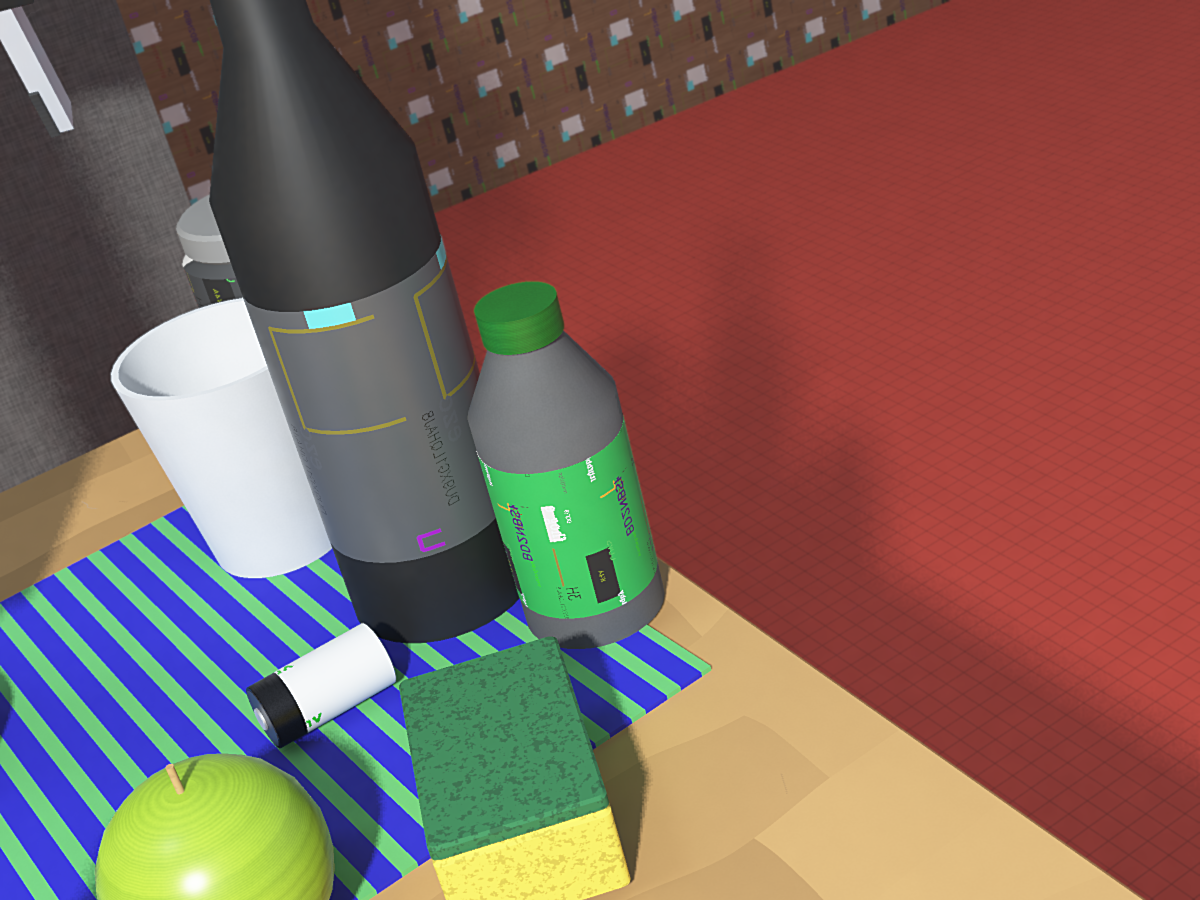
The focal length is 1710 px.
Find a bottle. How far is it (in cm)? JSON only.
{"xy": [561, 475], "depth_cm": 61.1}
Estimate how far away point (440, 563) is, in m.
0.658
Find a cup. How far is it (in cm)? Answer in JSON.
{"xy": [223, 439], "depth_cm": 69.4}
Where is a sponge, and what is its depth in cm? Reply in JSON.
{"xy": [510, 780], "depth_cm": 53.7}
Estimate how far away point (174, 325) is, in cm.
74.7
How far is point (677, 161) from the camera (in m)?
3.423
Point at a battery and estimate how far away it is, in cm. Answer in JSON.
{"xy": [321, 685], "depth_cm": 63.3}
